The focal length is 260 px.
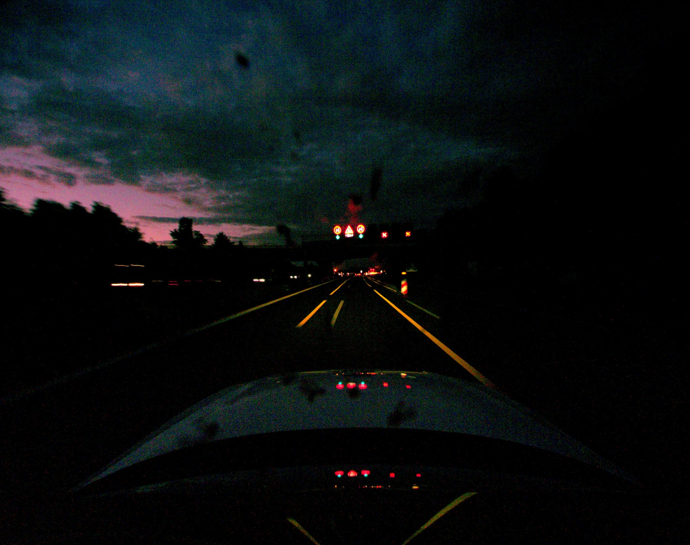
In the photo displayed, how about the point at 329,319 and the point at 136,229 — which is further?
the point at 136,229

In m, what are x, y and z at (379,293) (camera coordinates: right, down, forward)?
(2.12, 1.61, 18.69)

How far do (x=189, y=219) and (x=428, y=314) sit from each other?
7929cm

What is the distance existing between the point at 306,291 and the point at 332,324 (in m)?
14.1

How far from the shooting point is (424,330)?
266 inches

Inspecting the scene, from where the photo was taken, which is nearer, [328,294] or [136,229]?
[328,294]

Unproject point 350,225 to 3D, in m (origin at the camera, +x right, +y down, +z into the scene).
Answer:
(0.16, -6.97, 39.76)

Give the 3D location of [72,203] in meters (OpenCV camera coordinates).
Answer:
(-42.77, -10.20, 39.77)

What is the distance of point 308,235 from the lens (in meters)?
40.4

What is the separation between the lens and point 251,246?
58.4 m

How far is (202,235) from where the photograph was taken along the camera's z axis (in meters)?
71.0

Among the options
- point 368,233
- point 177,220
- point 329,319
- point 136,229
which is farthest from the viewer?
point 177,220

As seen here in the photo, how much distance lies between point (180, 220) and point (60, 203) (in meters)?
35.8

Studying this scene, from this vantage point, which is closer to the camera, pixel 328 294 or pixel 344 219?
pixel 328 294

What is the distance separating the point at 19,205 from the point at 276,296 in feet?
124

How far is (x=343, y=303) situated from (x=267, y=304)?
3.79m

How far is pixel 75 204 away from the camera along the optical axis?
40591mm

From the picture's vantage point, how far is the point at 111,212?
4398cm

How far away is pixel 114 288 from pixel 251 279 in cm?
3853

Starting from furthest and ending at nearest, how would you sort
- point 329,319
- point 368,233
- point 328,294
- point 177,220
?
point 177,220 → point 368,233 → point 328,294 → point 329,319

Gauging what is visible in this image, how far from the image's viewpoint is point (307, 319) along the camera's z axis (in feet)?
28.2

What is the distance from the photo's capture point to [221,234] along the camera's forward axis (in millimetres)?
76843

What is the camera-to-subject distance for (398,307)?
448 inches
